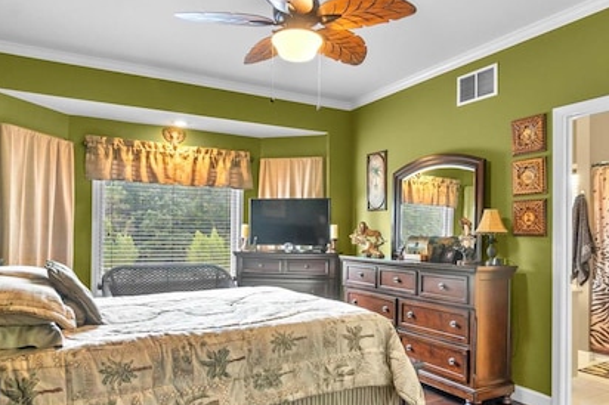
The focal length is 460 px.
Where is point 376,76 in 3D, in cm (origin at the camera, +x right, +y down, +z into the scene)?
(73, -127, 466)

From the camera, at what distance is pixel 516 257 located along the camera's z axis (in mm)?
3519

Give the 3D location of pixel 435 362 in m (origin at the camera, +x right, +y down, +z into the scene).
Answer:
(1.05, 1.28, 3.53)

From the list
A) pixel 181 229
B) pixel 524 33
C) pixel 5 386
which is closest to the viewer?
pixel 5 386

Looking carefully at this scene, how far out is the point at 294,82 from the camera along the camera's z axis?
485cm

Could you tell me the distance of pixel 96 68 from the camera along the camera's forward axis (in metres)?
4.33

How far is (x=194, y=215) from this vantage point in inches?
212

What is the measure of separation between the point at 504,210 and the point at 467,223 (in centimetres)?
34

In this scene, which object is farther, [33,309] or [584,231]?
[584,231]

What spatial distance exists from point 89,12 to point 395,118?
9.78 feet

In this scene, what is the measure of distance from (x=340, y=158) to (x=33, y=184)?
10.6 ft

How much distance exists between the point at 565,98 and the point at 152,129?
407cm

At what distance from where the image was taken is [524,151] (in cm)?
350

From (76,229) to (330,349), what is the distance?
11.6 feet

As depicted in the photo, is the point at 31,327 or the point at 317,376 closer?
the point at 31,327

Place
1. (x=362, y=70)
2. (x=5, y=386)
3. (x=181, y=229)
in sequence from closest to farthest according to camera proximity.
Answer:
(x=5, y=386) → (x=362, y=70) → (x=181, y=229)

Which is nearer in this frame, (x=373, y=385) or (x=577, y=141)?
(x=373, y=385)

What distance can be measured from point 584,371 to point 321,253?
2862 millimetres

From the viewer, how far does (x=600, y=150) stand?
4.71 m

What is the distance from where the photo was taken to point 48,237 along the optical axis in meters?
4.49

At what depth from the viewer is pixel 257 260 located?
16.7ft

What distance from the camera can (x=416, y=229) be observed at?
4499 millimetres

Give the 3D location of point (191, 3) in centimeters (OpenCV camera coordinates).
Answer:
(-77, -136, 326)
